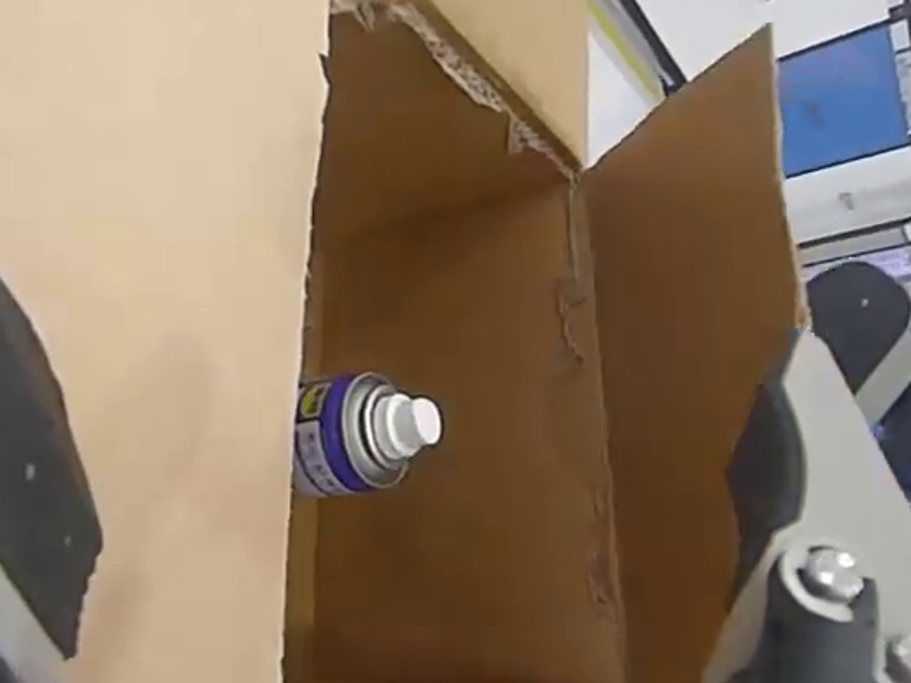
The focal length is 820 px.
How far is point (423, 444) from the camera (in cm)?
30.1
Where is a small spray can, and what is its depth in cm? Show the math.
Position in the image: (356, 433)
Endpoints: (368, 373), (368, 490)
Size in pixels = 490 - 373 = 117 px
Physical size ~ 4.2 cm
Distance from the camera = focal length * physical size / size in pixels = 820 * 4.2 / 117 = 29.4 cm
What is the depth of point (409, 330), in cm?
42.0
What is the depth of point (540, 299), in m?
0.39
